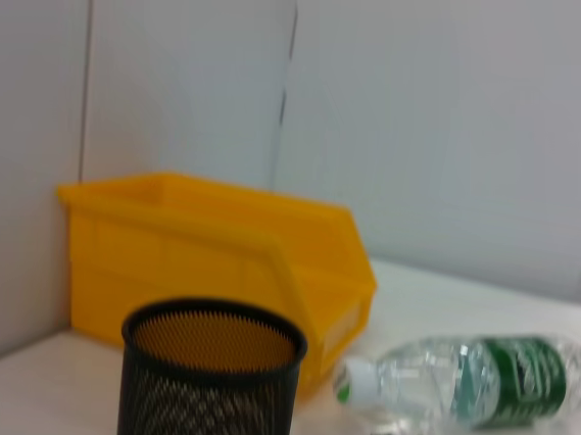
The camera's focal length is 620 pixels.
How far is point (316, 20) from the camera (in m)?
0.795
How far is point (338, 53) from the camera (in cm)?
79.3
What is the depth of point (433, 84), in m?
0.758
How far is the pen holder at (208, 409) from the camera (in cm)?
26.5
